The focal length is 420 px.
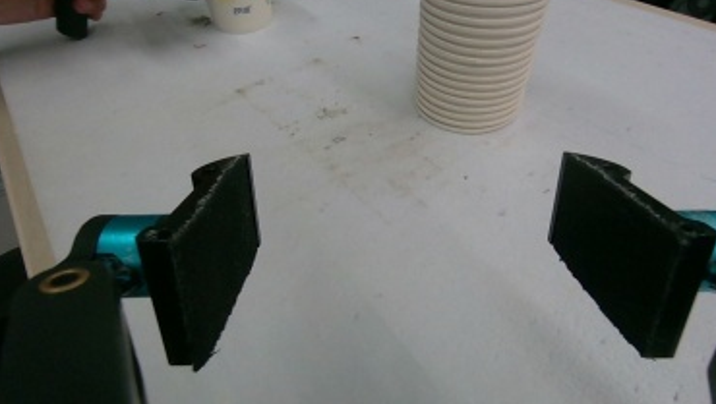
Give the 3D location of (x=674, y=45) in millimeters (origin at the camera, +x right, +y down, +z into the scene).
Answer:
(263, -130, 339)

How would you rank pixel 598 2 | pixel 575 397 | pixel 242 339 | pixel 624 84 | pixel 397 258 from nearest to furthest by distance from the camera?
1. pixel 575 397
2. pixel 242 339
3. pixel 397 258
4. pixel 624 84
5. pixel 598 2

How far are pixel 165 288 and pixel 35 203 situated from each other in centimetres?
22.4

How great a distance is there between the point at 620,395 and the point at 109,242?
174mm

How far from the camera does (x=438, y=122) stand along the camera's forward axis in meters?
0.270

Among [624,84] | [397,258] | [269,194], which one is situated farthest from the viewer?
[624,84]

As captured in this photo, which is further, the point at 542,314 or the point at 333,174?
the point at 333,174

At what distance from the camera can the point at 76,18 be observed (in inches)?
14.16

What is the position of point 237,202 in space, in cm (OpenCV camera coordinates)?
(-2.9, 0.0, 10.1)

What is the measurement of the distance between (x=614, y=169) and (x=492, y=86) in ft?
0.541

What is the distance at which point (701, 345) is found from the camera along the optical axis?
16.4 cm

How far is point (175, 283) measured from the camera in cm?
7.1

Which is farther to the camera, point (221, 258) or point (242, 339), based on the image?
point (242, 339)

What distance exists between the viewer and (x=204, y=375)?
0.167 m

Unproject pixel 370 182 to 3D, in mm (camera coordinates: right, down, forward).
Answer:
(7, -11, 239)

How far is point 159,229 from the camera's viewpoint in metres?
0.074

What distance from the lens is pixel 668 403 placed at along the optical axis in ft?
0.492

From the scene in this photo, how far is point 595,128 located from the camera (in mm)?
265

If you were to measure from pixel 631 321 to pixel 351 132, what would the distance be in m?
0.213

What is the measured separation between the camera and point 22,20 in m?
0.345

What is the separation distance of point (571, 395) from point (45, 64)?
0.436 m

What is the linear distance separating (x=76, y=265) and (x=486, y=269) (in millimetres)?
164

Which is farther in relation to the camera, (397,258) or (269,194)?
(269,194)
